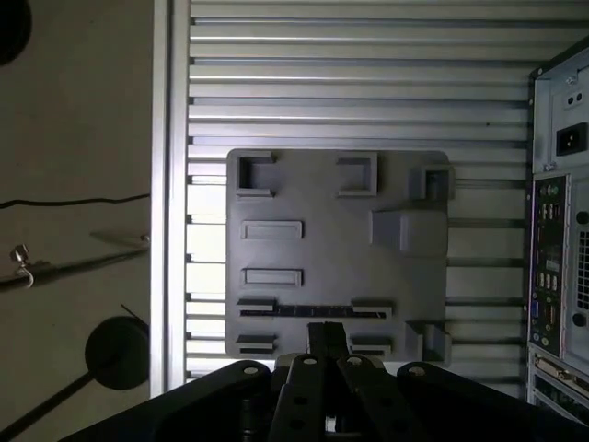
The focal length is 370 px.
Range to the spot at (93,235)? Use cm.
117.5 centimeters from the camera.
From the viewpoint of this shot, is the tray near (336,267) under 20 centimeters away?
No.
What's the range from the camera to the spot at (357,69)? Use cm.
The spot at (357,69) sits about 35.9 centimeters away.
Checking: how far is the tray near (336,267) from the spot at (93,235)? Use cm.
Roughly 107.6 centimeters.
Find the distance between the spot at (464,308) and the spot at (3,103). Use cm.
They're about 147.2 centimeters apart.
In the actual world, the spot at (411,182) is how far from the spot at (511,379)? Use cm.
Roughly 22.4 centimeters.
Which lies at a shorter distance from the camera: the spot at (114,386) or the spot at (411,182)?
The spot at (411,182) is closer to the camera.
